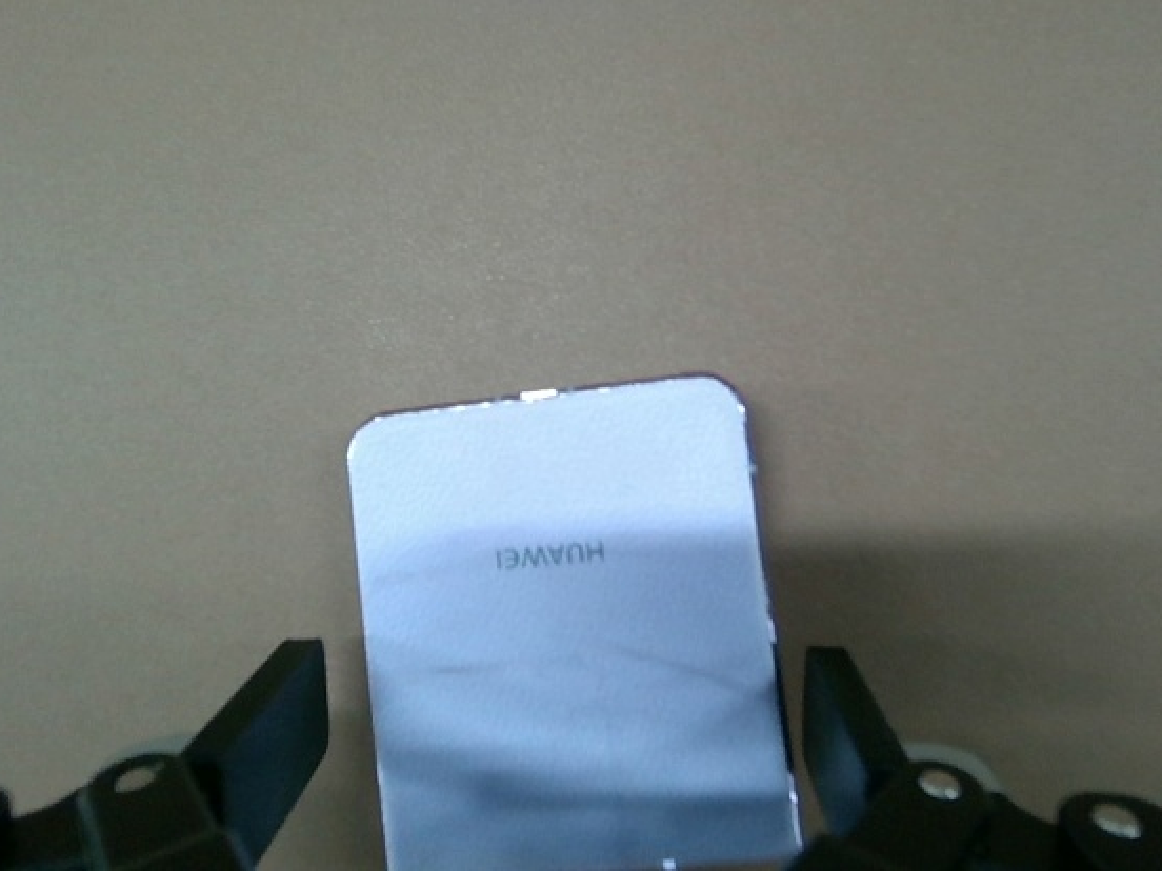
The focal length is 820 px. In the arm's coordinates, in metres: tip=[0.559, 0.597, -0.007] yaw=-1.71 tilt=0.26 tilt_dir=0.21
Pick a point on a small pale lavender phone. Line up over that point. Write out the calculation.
Small pale lavender phone: at (563, 619)
Where the gripper would land: (572, 665)
Error right in the image ≈ 0.001 m
Error up in the image ≈ 0.012 m
Image right, in the arm's axes = (cos(yaw), sin(yaw)) = (cos(-1.71), sin(-1.71)) = (-0.139, -0.990)
Image up, in the arm's axes = (-sin(yaw), cos(yaw)) = (0.990, -0.139)
Move = error right * image right + error up * image up = 0.001 * (-0.139, -0.990) + 0.012 * (0.990, -0.139) = (0.012, -0.003) m
New position = tip + move = (0.559, 0.597) + (0.012, -0.003) = (0.571, 0.594) m
Length of the move = sqrt(0.012^2 + (-0.003)^2) = 0.012 m
Lined up before the move (within 0.02 m)? 0.012 < 0.02, so yes
